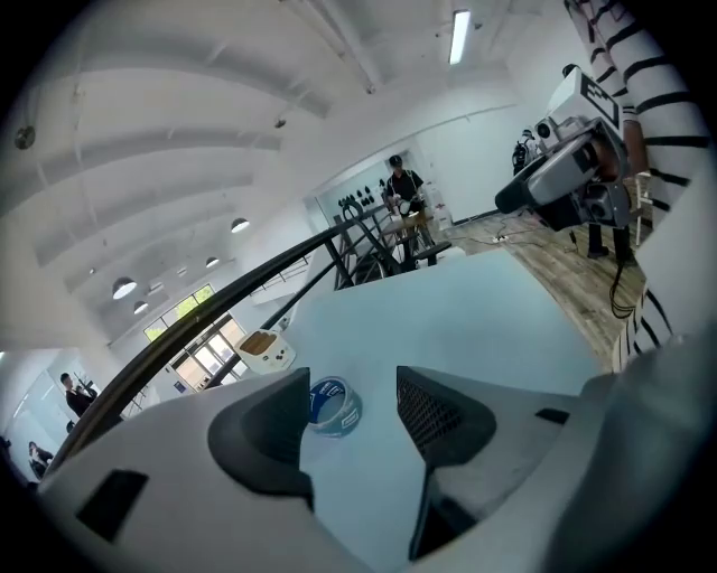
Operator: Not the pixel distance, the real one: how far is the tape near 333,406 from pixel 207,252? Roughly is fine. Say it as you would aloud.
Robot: seven hundred sixteen centimetres
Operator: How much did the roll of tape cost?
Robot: Can't tell from the photo.
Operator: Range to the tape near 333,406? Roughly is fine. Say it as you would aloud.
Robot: twenty-six centimetres
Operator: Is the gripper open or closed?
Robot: It is open.
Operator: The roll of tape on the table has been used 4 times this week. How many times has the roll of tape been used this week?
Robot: The roll of tape has been used 4 times this week.
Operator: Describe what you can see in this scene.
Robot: A gripper with dark fingertips is held over a pale blue table with a roll of tape and a small white and tan item on it. Another robotic arm or gripper device is at the upper right, next to black and white striped fabric. Behind the table is a large white room with hanging lamps, a wooden floor and several people.
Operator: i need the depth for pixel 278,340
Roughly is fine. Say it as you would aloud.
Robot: forty-three centimetres
